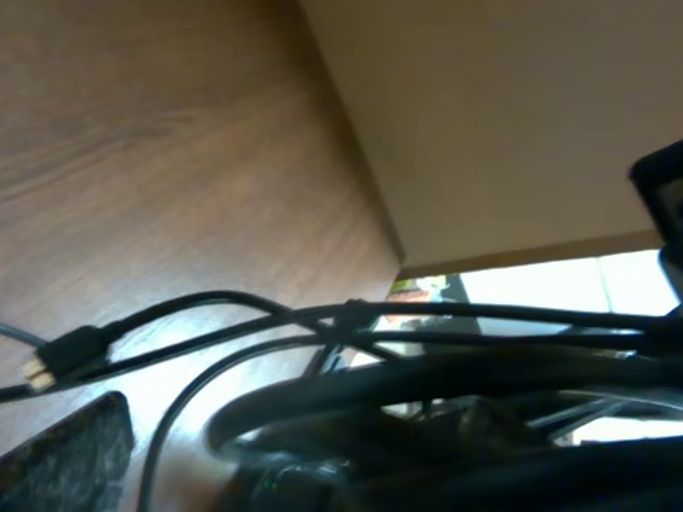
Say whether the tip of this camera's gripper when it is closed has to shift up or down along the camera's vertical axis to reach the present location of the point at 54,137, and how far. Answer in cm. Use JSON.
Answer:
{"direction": "up", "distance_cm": 12.7}

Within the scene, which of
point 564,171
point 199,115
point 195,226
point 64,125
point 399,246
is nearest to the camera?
point 64,125

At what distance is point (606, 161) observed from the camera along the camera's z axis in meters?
0.694

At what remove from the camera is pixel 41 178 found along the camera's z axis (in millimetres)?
328

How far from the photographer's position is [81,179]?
355 mm

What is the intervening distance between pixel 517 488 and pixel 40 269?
342mm

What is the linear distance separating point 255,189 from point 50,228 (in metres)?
0.252

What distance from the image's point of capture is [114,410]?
8.2cm

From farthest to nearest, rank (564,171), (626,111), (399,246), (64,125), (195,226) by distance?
(399,246) > (564,171) > (626,111) > (195,226) > (64,125)

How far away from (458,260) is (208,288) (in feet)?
1.765

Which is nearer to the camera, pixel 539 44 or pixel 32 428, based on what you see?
pixel 32 428

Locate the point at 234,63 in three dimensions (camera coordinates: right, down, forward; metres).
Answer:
(-0.133, -0.237, 0.558)

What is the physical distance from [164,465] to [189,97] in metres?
0.360

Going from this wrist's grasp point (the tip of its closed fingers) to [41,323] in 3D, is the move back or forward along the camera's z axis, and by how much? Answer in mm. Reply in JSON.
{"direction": "forward", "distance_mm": 214}

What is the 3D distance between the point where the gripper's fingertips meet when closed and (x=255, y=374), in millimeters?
407

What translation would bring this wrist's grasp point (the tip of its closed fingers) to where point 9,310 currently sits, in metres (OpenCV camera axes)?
(-0.215, 0.003, 0.197)

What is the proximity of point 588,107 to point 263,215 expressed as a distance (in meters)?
0.481

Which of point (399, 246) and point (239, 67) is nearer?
point (239, 67)

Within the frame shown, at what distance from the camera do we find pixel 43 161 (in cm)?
33.2

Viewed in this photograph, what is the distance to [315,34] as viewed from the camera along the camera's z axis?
76.0cm

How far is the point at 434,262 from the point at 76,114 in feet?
2.182

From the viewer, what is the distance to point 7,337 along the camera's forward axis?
289 millimetres

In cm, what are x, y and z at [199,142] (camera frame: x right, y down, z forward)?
(-15.1, -12.0, 48.1)

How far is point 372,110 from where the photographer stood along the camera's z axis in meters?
0.789

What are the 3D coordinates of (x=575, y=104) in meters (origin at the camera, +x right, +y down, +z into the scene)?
(0.328, -0.214, 0.674)

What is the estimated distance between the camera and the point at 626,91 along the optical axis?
643 mm

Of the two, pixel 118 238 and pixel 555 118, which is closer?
pixel 118 238
